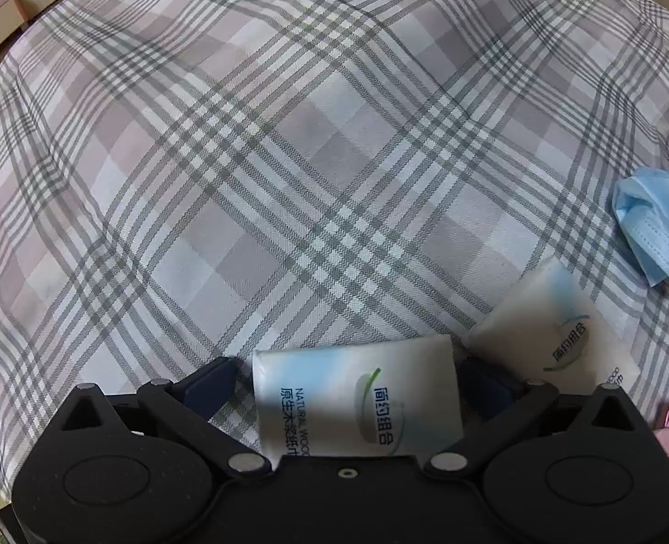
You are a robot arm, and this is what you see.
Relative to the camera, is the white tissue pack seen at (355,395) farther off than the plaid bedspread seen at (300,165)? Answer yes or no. no
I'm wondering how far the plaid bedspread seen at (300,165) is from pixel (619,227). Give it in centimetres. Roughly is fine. ~19 cm
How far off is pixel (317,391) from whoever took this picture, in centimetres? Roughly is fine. ~11 cm
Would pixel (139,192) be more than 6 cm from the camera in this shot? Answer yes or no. yes
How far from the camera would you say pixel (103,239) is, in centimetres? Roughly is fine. ~15 cm
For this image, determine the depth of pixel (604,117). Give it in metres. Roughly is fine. ~0.18 m
